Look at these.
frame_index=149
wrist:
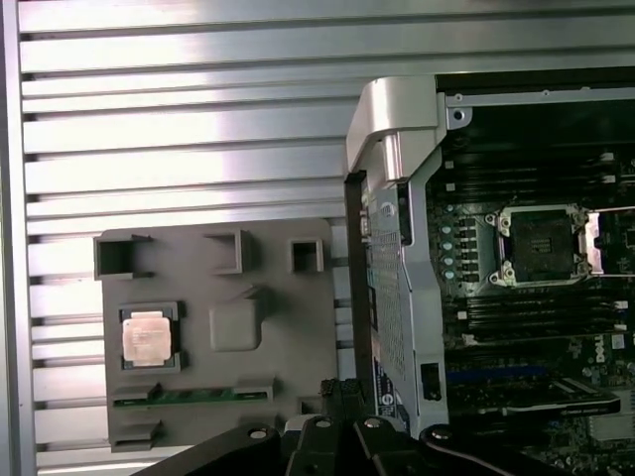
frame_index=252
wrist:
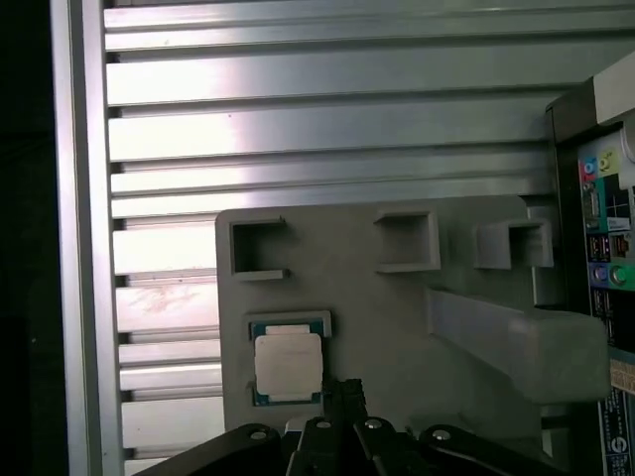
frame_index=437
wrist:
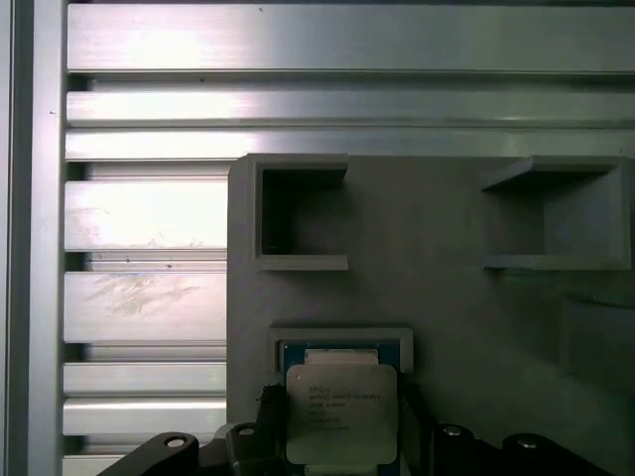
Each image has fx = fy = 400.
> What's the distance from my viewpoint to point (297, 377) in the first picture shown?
37.3 centimeters.
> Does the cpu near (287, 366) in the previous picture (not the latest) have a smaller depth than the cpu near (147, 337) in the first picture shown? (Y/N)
Y.
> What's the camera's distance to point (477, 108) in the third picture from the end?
22.0 centimeters.
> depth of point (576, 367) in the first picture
36.4 centimeters.
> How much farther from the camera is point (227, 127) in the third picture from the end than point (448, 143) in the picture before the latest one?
10.3 centimeters.
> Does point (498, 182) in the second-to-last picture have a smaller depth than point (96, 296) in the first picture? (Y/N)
Y.
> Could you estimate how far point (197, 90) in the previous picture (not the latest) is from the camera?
27.8 centimeters.
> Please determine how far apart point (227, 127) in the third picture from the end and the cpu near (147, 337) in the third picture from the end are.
21.2 centimeters.
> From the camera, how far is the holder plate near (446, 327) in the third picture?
16.6 centimeters.
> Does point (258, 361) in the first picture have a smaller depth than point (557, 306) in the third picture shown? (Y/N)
N.
